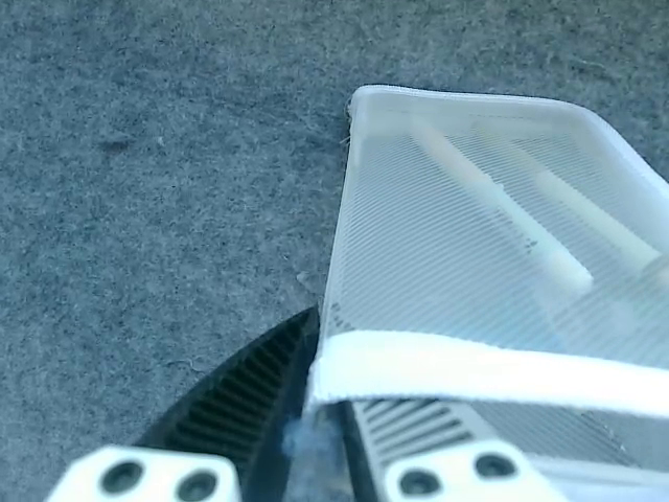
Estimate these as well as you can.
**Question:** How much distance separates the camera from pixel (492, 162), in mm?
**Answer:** 260 millimetres or so.

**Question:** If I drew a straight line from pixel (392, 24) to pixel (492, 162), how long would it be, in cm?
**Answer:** Somewhere around 9.9 centimetres.

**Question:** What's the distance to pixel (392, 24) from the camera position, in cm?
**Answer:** Approximately 27.4 centimetres.

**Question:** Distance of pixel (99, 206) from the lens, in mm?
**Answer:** That's 289 millimetres.

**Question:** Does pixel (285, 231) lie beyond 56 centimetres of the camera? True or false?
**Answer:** false

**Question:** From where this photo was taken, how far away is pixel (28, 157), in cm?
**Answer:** The depth is 29.4 centimetres.

